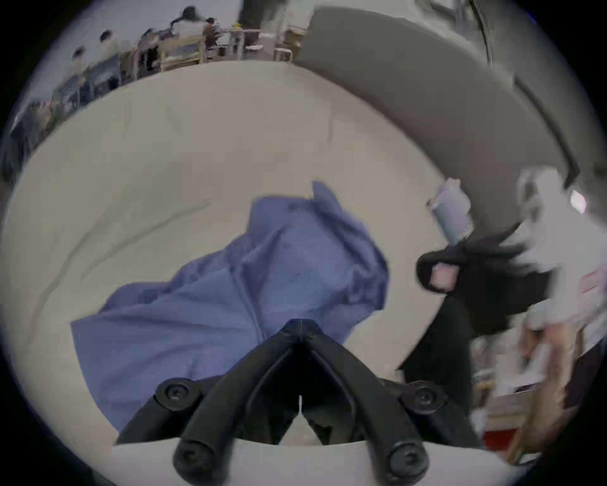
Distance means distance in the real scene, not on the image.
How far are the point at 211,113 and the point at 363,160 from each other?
1.229 ft

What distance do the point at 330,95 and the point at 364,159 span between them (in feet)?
1.434

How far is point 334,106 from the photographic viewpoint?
1.620 feet

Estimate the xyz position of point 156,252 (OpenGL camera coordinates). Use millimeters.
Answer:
(-172, -10, -165)

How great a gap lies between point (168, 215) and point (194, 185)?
0.058 metres

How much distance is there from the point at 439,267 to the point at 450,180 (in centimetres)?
63.7

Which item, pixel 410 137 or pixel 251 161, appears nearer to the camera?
pixel 251 161

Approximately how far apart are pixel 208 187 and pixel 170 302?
159 millimetres

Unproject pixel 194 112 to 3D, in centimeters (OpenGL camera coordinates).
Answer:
(-25.7, 30.9, -29.7)

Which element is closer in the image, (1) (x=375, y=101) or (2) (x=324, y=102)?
(2) (x=324, y=102)

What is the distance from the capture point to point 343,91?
0.663 meters

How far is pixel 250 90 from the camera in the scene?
1.344 ft

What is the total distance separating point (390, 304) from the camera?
0.768 ft

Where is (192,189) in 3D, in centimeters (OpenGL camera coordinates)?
(-15.6, 7.7, -21.5)

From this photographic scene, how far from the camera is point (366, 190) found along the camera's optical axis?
32.1cm

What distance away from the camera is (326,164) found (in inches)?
12.52

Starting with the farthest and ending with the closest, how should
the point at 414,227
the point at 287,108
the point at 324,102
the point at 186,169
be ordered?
the point at 324,102
the point at 287,108
the point at 414,227
the point at 186,169

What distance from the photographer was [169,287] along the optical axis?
0.153 metres

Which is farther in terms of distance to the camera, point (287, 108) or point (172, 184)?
point (287, 108)

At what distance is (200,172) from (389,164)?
0.431m

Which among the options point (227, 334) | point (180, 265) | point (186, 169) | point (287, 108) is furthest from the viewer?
point (287, 108)

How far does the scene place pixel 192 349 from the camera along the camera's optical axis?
0.440 feet

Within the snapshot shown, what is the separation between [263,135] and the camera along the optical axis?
0.308 meters
